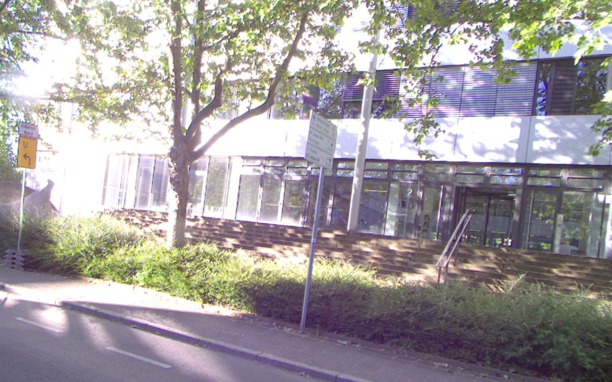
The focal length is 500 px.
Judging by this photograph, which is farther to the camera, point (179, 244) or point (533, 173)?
point (533, 173)

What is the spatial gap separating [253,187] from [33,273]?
15.4 metres

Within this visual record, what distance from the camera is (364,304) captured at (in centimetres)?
878

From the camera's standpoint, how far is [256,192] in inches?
1026

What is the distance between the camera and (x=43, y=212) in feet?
47.6

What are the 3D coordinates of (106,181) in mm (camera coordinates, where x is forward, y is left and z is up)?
(29183, 12038, 584)

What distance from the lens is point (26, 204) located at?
14092 millimetres

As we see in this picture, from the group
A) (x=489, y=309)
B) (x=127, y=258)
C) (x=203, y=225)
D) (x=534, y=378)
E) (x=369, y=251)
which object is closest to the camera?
(x=534, y=378)

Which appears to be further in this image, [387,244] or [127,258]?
[387,244]

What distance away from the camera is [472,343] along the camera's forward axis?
25.1 ft

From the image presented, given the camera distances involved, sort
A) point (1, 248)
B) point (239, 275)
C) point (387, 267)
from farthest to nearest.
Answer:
1. point (387, 267)
2. point (1, 248)
3. point (239, 275)

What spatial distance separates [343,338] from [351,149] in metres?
14.9

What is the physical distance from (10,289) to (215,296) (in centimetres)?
404

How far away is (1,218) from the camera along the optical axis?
12727mm

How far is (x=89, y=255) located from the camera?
36.5 ft

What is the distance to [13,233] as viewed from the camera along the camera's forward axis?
12060mm

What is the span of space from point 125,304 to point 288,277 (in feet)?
10.3

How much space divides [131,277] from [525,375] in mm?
7650

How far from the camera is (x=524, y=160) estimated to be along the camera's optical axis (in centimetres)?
1988

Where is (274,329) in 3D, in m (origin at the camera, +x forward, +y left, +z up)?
(8.49, 0.55, -2.30)

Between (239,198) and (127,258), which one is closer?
(127,258)

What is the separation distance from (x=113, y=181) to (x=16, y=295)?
861 inches

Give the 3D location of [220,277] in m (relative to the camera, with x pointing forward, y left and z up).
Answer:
(9.70, 1.70, -1.64)
